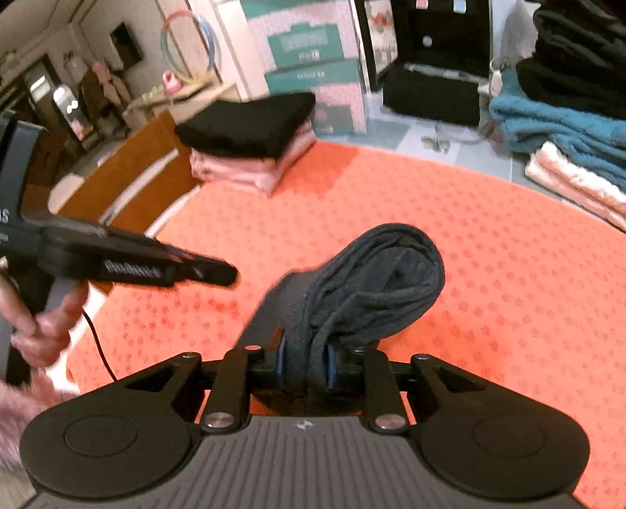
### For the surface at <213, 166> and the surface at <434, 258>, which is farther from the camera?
surface at <213, 166>

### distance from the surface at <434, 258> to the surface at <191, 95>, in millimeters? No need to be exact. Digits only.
3244

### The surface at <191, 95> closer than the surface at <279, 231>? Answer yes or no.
no

